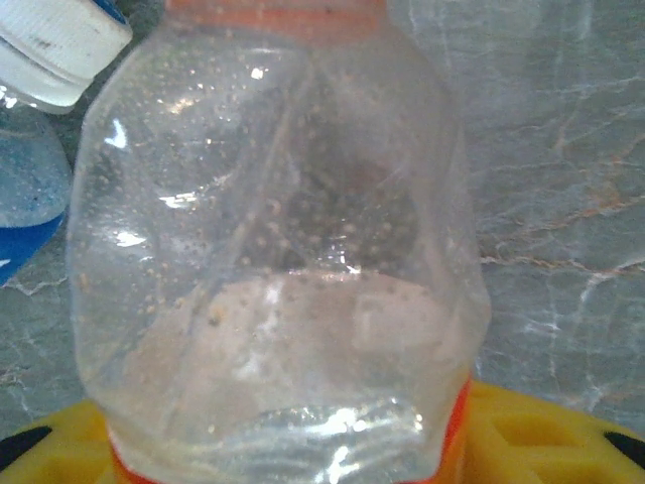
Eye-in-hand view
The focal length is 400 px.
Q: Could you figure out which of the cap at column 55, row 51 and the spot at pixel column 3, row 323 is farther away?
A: The spot at pixel column 3, row 323 is the farther one.
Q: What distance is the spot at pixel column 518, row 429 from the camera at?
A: Its depth is about 6.9 cm.
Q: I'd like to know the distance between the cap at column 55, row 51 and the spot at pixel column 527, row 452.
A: I'd say 10.3 cm.
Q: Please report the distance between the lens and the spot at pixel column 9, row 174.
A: About 7.9 cm.
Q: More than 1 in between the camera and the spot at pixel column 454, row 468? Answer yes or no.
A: yes
